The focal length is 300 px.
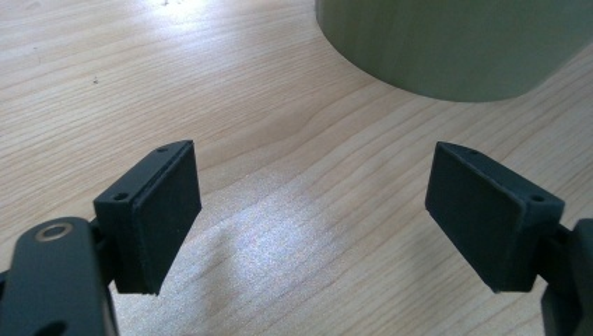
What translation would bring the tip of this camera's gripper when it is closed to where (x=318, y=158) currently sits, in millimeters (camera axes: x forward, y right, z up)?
(38, 6, 0)

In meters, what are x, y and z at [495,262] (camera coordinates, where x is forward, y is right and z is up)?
(0.076, 0.050, -0.024)

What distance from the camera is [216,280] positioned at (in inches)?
4.55

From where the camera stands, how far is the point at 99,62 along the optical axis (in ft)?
0.567

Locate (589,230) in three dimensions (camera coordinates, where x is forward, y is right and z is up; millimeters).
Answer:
(63, 61, -13)

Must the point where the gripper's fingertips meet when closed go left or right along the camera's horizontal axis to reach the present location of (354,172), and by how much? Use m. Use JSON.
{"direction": "right", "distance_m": 0.022}

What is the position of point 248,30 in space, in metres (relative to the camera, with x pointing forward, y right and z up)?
(0.193, -0.031, 0.088)

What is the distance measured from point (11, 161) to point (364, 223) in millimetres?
161

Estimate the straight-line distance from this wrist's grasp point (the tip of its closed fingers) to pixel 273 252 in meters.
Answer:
0.044

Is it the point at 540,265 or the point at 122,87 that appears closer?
the point at 540,265

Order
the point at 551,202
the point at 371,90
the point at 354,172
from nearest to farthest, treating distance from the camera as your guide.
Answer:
1. the point at 551,202
2. the point at 354,172
3. the point at 371,90

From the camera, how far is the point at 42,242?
62 mm

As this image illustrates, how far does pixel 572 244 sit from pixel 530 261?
1.1 centimetres

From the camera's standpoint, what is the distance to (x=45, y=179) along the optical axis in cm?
13.4

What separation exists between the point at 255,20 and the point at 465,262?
182mm

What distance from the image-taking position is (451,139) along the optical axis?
0.509 feet

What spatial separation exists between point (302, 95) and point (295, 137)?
0.094ft

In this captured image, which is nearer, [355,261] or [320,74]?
[355,261]

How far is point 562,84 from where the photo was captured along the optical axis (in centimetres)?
17.9

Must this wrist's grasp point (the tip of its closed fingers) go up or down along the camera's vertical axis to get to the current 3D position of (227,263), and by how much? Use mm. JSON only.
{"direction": "down", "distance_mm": 42}

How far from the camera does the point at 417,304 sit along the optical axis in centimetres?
11.4

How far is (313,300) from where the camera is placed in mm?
114

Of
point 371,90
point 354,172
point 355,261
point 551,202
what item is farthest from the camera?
point 371,90

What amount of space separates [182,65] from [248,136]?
2.56 inches

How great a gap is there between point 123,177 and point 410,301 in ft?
0.350

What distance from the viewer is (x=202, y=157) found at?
0.143 meters
